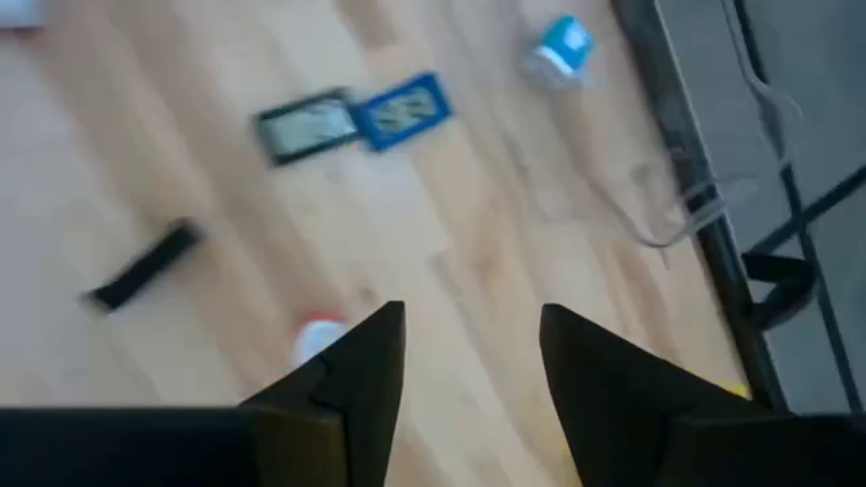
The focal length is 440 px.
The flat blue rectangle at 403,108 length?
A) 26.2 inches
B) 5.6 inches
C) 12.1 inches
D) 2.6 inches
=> D
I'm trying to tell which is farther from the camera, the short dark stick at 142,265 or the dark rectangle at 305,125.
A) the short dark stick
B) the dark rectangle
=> B
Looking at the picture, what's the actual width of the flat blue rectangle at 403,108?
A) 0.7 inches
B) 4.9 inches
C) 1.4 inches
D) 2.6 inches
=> C
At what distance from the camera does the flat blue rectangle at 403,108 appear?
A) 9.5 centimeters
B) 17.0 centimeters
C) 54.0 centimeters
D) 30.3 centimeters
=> D
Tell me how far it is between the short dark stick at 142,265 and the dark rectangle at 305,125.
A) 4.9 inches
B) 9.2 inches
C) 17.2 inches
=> A
